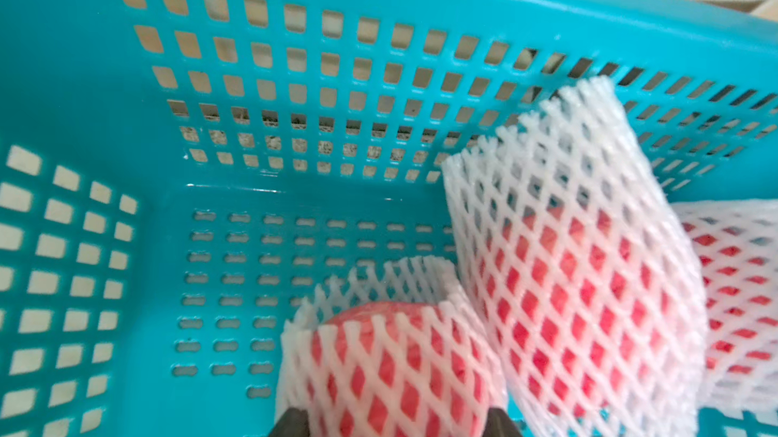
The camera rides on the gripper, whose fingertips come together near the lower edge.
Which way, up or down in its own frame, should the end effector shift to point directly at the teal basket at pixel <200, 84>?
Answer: up
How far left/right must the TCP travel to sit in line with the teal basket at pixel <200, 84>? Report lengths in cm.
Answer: left 6.7
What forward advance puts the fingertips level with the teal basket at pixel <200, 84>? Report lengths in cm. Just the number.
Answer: 6.7
